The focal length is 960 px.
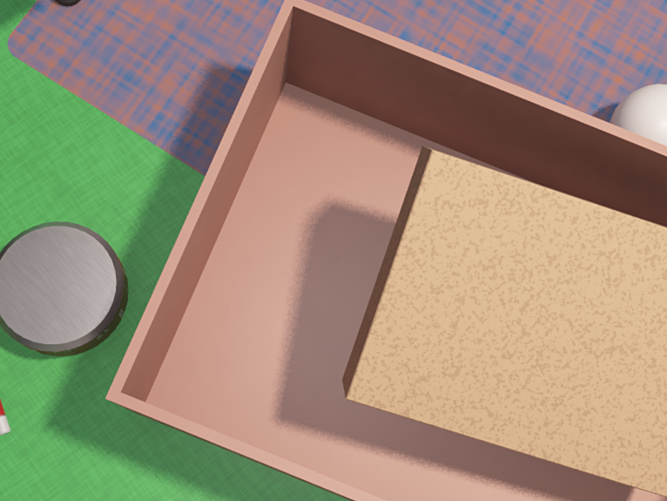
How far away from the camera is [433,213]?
0.53 m

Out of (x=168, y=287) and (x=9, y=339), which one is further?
(x=9, y=339)

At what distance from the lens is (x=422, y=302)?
537 mm

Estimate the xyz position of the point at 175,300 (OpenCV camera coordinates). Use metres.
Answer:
(-0.096, 0.030, 0.579)

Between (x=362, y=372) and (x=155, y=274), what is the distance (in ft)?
0.60

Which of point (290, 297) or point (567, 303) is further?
point (290, 297)

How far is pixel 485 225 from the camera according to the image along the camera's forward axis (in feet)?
1.74

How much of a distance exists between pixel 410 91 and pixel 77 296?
0.25m

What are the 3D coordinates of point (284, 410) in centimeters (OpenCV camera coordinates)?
(-3.3, 10.6, 63.6)

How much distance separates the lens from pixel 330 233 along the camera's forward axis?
666 mm

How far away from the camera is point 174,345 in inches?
25.18

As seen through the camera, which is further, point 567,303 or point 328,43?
point 328,43

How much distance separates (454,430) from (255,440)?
14.6cm

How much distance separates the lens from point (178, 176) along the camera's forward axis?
0.67 metres

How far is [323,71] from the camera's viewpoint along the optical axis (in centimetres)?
64.5

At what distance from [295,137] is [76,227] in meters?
0.17

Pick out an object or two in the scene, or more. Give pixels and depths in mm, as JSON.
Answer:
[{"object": "can", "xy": [58, 288], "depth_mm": 610}]

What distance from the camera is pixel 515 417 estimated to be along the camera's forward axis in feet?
1.81
